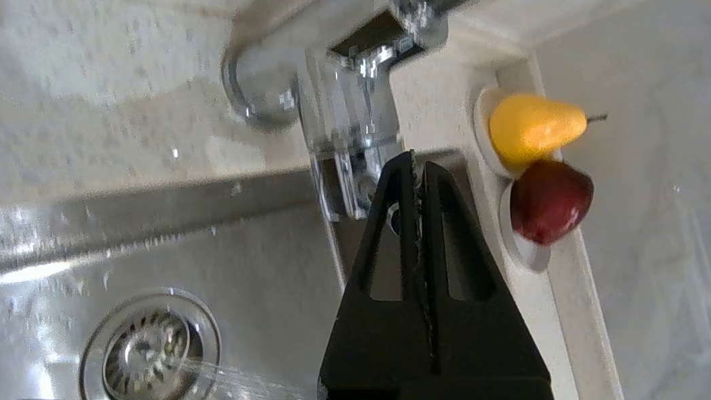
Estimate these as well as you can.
Query: How far into the scene is point (96,10), counting from the camera?
Result: 19.3 cm
Query: Find how much deeper point (42,325) is than point (332,173) in this image.
Result: 11.7 cm
Query: How far is point (637,246) from me, looking through this camera?
Result: 46.9 cm
Query: Quick one: depth of point (37,367)?
Result: 33.1 cm
Query: How far away does point (650,200) sit from the point where this was shot?
Result: 45.5 cm
Query: Estimate the true distance between point (332,173) and point (160,260).
Result: 26.4 cm
